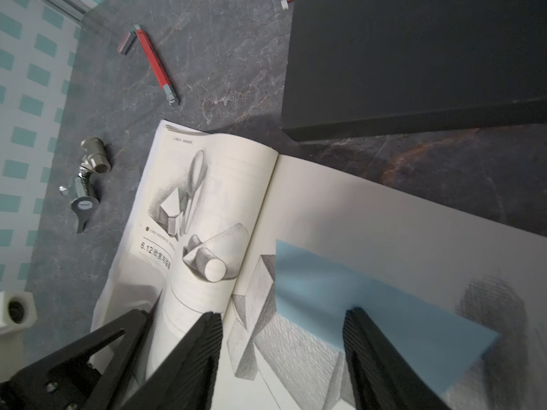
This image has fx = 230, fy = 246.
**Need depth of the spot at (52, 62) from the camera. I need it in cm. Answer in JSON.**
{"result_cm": 49.4}

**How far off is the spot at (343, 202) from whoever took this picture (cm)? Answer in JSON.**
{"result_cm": 14.6}

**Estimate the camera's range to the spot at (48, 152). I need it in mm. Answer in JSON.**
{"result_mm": 496}

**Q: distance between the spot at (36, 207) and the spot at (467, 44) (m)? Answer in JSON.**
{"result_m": 0.694}

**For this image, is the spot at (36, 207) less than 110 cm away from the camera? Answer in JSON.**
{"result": true}

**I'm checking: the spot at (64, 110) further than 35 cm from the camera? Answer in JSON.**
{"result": true}

